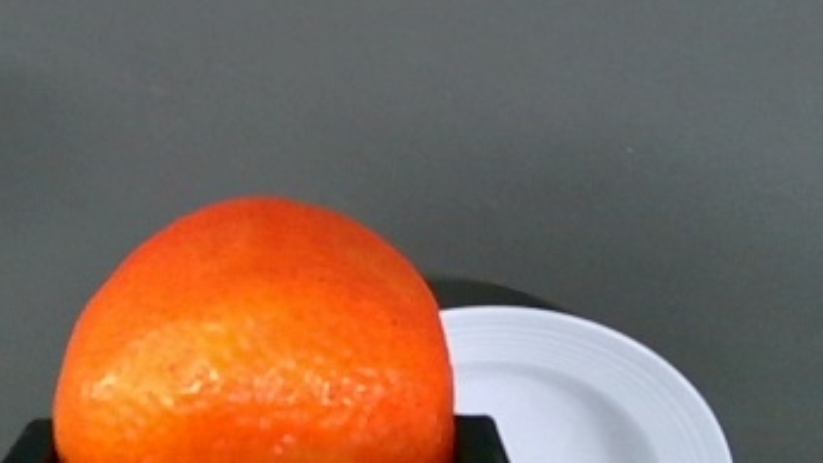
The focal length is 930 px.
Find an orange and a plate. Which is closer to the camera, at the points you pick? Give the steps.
Orange: at (254, 390), depth ≈ 12.8 cm
Plate: at (609, 435), depth ≈ 41.0 cm
Comparison: 12.8 < 41.0
Closer to the camera: orange
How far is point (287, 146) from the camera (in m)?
0.387
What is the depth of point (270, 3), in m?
0.367
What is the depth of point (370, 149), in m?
0.386
